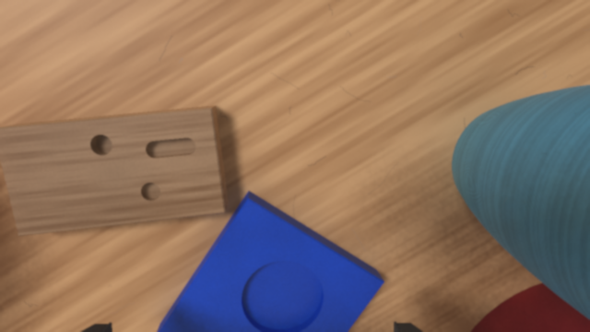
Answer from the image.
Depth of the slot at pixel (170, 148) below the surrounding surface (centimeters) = 0.4
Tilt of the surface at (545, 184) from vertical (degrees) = 2
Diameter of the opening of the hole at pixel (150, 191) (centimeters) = 0.7
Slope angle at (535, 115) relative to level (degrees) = 84
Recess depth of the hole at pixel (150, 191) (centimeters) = 0.3
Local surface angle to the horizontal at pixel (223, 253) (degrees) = 0
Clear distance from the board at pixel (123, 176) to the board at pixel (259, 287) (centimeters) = 0.4
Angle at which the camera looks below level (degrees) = 78
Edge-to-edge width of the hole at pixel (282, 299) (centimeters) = 3.2
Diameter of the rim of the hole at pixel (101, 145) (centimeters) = 0.7
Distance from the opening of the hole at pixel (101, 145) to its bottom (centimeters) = 0.5
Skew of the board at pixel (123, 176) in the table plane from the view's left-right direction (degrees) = 5
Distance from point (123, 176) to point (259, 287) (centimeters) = 6.7
